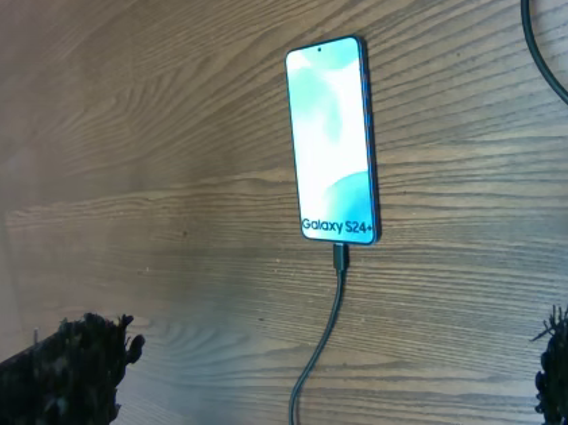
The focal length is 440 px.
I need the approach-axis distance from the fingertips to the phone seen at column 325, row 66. roughly 0.278m
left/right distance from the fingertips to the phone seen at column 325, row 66 left 0.012m
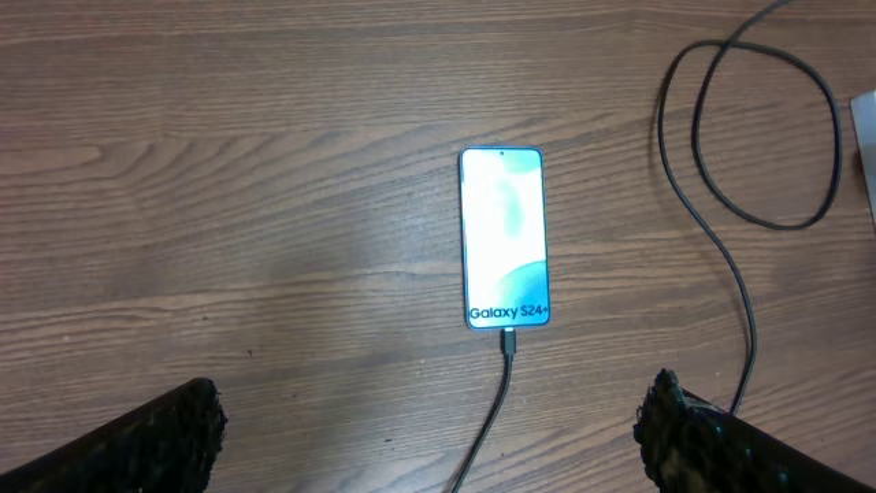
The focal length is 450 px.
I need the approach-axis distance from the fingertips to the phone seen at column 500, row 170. roughly 0.318m
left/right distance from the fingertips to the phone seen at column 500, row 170 right 0.054m
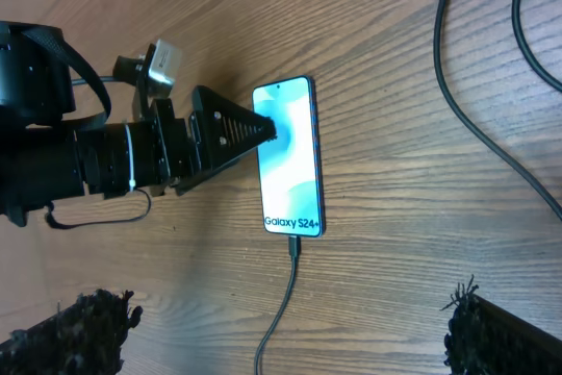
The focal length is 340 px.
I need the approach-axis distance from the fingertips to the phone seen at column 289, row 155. roughly 0.258m
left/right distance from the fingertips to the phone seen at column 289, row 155 left 0.004m
